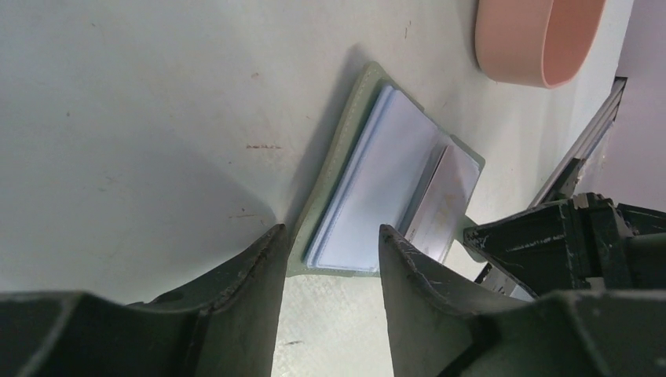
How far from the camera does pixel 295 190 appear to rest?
15.1 centimetres

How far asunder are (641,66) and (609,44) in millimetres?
182

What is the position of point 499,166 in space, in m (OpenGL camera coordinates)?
(0.151, 0.021, -0.309)

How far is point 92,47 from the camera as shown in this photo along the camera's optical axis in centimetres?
8.7

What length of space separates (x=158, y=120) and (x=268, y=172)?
0.05 meters

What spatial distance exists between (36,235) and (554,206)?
0.25m

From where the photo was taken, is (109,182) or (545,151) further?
(545,151)

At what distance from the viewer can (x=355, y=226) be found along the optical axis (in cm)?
17.8

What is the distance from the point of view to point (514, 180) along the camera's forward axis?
34.8cm

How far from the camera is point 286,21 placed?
0.12 m

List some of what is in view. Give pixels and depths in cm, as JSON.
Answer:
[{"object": "bench", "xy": [158, 94], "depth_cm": 10.1}]

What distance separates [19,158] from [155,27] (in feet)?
0.16

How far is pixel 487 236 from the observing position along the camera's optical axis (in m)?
0.25

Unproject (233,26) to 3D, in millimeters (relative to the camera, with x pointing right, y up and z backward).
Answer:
(-33, 54, -110)

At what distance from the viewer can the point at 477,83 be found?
23.1 cm

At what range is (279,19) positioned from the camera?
0.393 ft

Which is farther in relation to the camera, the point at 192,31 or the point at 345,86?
the point at 345,86
